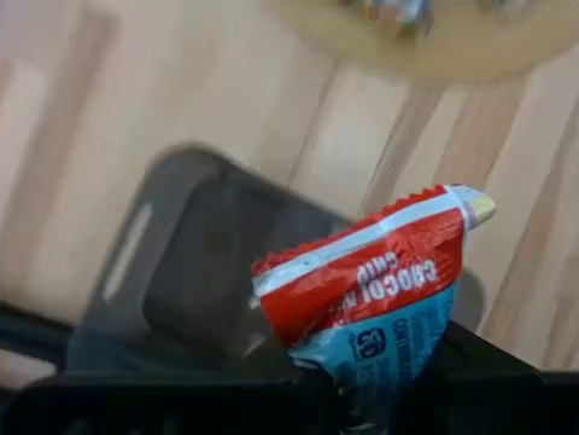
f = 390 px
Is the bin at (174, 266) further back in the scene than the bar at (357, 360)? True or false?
true
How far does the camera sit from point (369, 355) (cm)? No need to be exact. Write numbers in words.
six centimetres
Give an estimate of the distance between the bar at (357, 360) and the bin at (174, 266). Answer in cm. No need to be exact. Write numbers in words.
twenty-three centimetres
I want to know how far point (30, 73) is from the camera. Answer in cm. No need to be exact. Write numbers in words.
twenty-six centimetres
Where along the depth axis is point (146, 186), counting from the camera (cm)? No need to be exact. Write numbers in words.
twenty-seven centimetres
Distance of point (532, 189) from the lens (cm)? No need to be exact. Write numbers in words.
twenty-nine centimetres
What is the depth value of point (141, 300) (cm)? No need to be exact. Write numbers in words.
twenty-seven centimetres
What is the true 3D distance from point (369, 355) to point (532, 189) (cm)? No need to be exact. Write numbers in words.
twenty-nine centimetres
